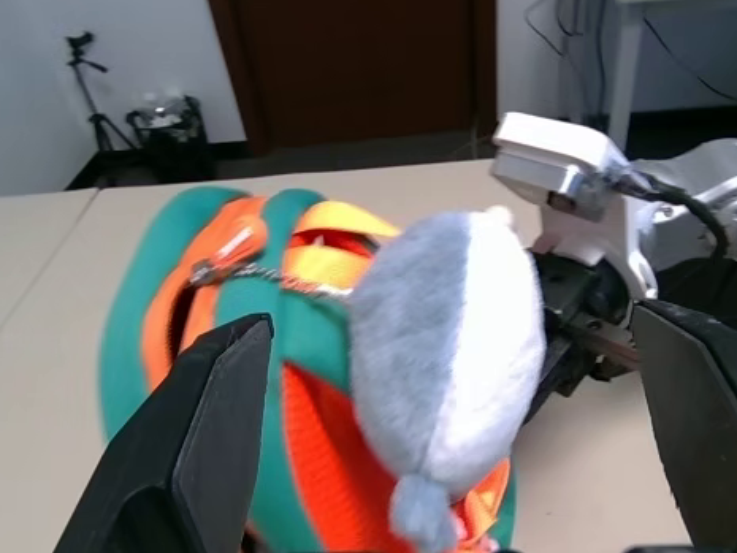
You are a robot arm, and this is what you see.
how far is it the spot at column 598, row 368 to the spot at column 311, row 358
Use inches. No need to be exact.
7

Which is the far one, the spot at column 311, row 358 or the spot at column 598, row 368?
spot at column 598, row 368

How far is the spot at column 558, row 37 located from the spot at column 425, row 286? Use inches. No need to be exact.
89

